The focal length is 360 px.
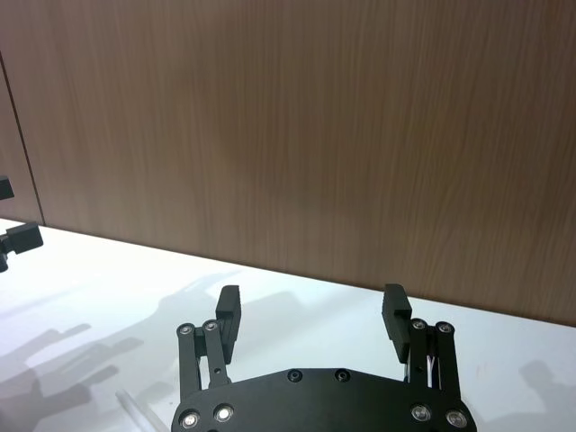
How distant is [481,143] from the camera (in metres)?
0.351

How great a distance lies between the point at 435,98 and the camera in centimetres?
35.0

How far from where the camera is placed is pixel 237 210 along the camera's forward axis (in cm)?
47.8

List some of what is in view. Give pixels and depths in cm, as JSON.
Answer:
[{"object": "straw", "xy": [132, 410], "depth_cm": 28.8}]

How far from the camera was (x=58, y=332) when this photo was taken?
1.232 ft

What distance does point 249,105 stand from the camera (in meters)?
0.417

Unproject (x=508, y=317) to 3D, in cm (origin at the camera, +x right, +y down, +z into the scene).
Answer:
(24.9, 11.5, 40.0)

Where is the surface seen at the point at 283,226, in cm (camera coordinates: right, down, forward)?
(-0.9, 1.3, 46.3)

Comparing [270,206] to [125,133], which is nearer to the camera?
[270,206]

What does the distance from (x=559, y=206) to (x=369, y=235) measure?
192mm

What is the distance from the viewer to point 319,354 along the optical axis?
34.6 centimetres

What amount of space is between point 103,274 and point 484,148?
1.605 feet

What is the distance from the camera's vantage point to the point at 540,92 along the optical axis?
31.9cm

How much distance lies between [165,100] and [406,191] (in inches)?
12.56

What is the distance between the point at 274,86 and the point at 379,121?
0.123 metres

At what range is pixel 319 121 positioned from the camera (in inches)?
15.63

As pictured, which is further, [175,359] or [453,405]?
[175,359]

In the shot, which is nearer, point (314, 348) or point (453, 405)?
point (453, 405)
